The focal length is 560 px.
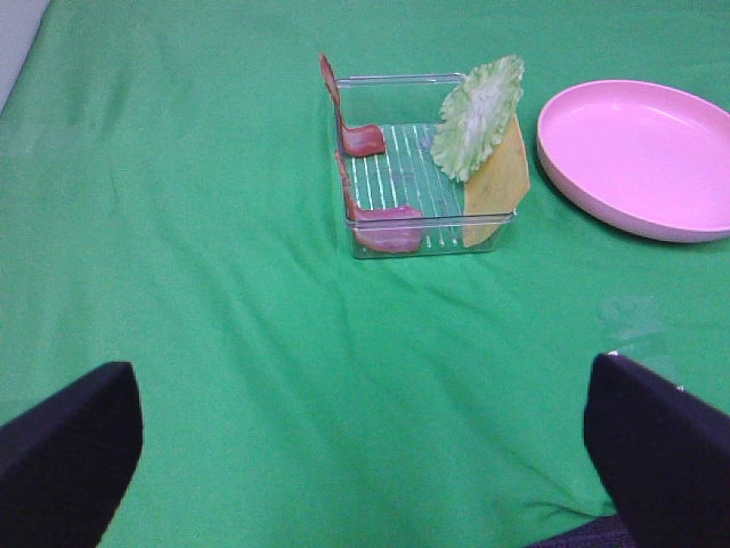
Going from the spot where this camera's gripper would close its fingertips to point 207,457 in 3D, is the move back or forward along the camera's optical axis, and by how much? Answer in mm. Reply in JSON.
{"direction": "forward", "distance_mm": 233}

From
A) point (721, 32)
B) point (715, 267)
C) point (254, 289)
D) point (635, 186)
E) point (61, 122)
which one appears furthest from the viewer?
point (721, 32)

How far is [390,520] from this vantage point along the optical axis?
13.17 inches

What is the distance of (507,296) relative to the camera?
0.441 m

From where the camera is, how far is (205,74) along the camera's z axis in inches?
24.15

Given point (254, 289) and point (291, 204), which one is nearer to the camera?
point (254, 289)

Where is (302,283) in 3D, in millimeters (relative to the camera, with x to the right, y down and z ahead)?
(-47, 27, 440)

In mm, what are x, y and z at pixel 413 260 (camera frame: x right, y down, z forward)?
(42, 10, 459)

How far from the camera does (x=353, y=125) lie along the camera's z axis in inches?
22.44

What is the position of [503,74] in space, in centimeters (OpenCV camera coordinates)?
(12.3, -15.2, 49.3)

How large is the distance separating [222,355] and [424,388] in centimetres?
14.3

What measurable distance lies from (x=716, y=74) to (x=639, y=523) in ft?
2.297

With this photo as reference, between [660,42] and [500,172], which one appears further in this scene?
[660,42]

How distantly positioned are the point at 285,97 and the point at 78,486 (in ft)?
1.762

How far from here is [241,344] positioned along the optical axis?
1.328 feet

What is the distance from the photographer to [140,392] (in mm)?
379

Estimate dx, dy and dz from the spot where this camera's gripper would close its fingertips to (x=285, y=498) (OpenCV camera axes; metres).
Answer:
(-0.046, 0.118, 0.219)

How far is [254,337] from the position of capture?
0.408m

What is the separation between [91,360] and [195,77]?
1.116 ft

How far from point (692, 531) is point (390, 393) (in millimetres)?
304

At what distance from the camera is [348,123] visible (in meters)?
0.570

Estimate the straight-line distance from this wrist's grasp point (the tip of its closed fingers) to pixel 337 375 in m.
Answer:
0.278

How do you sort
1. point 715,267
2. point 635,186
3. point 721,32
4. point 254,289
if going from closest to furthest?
point 254,289 < point 715,267 < point 635,186 < point 721,32

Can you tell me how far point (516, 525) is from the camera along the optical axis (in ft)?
1.102

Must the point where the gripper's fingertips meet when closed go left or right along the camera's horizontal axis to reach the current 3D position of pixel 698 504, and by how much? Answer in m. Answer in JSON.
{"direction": "right", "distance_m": 0.051}

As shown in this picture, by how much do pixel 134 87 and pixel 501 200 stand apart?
40.0 centimetres
